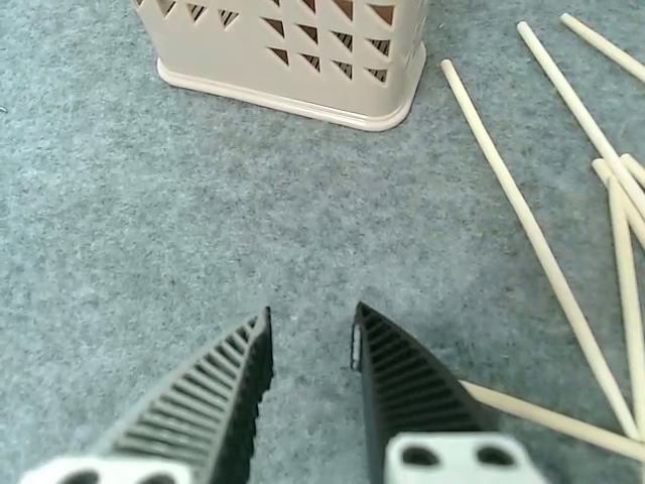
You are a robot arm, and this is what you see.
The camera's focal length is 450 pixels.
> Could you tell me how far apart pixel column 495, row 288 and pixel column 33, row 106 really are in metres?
0.26
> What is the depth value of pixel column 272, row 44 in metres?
0.21
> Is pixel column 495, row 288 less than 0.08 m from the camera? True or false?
false
